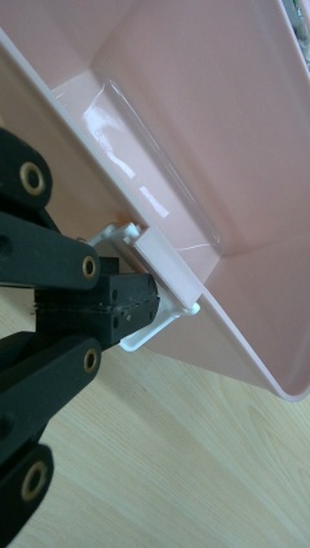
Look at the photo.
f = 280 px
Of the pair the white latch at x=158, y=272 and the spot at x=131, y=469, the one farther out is the spot at x=131, y=469.
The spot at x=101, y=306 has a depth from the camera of 73 millimetres.
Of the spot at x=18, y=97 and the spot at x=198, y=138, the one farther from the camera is the spot at x=198, y=138.
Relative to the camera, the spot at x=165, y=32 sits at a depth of 187 millimetres.
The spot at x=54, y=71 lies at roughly 191 millimetres from the camera.
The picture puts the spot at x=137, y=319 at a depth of 85 millimetres.
